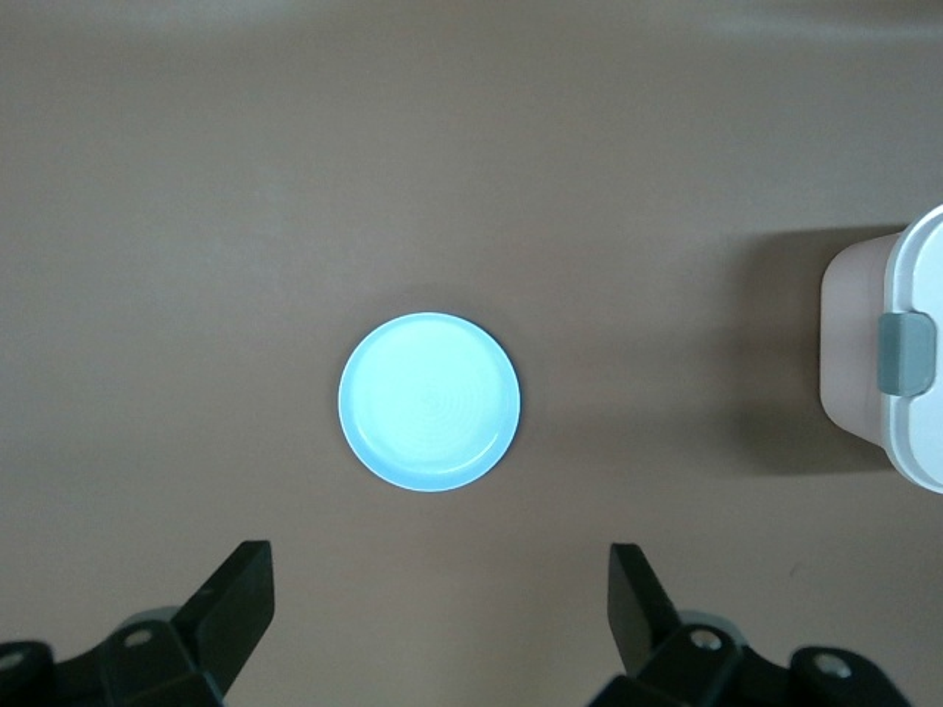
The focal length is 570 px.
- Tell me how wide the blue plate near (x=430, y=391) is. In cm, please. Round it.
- I'd say 18 centimetres.
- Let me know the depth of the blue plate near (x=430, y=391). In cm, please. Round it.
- 60 centimetres or so.
